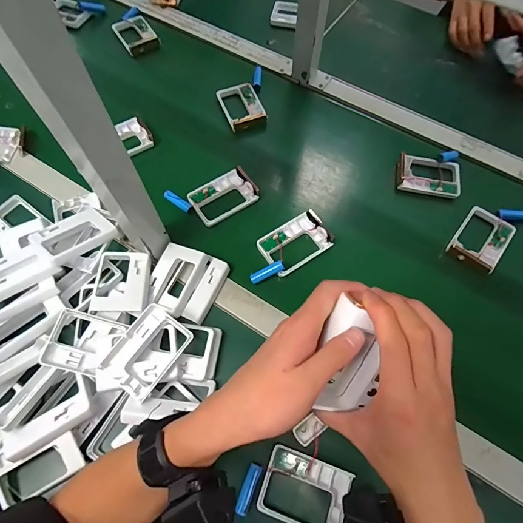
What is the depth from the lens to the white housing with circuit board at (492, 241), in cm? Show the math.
Edges: (488, 211), (460, 260)
Real size across the view ≈ 8.5 cm
Size in the image = sqrt((488 - 460)^2 + (260 - 211)^2) = 56 px
Focal length ≈ 340 px
Depth = focal length * real size / size in the image = 340 * 8.5 / 56 = 51.6 cm
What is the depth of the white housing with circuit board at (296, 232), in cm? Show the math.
Edges: (266, 261), (323, 225)
Real size across the view ≈ 10.1 cm
Size in the image = sqrt((323 - 266)^2 + (261 - 225)^2) = 67 px
Depth = focal length * real size / size in the image = 340 * 10.1 / 67 = 51.3 cm
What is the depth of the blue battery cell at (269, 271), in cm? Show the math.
Edges: (250, 281), (283, 264)
Real size across the view ≈ 5.2 cm
Size in the image = sqrt((283 - 250)^2 + (281 - 264)^2) = 37 px
Depth = focal length * real size / size in the image = 340 * 5.2 / 37 = 47.8 cm
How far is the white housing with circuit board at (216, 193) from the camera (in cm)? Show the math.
Edges: (195, 212), (251, 180)
Real size across the view ≈ 10.1 cm
Size in the image = sqrt((251 - 195)^2 + (212 - 180)^2) = 64 px
Depth = focal length * real size / size in the image = 340 * 10.1 / 64 = 53.7 cm
